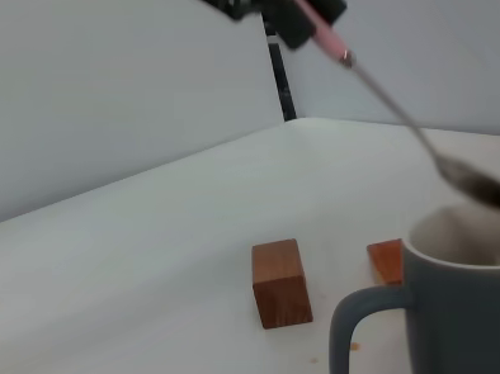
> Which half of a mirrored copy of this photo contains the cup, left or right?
left
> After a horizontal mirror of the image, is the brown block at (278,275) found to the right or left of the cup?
right
